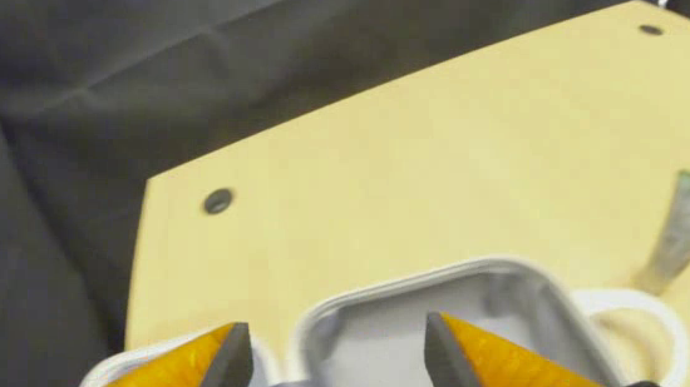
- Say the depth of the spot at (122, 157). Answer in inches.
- 36.3 inches
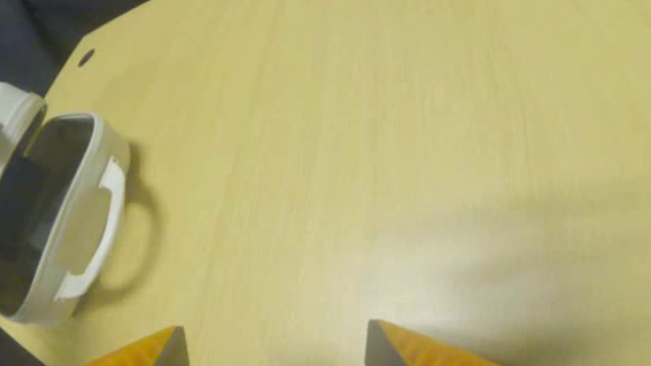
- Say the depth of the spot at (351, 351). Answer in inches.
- 9.0 inches
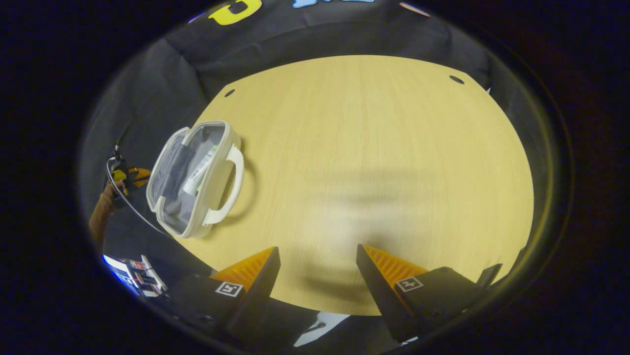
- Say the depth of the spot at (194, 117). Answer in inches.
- 32.8 inches
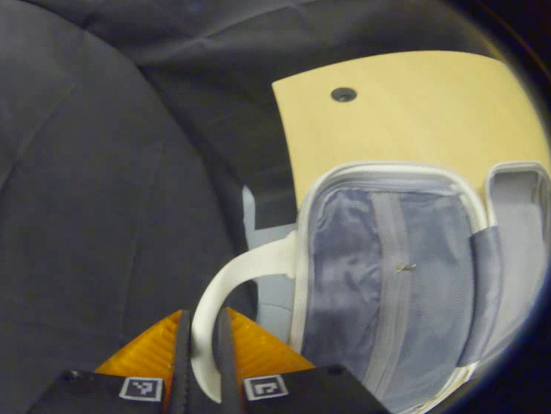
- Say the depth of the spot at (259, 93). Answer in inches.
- 32.5 inches
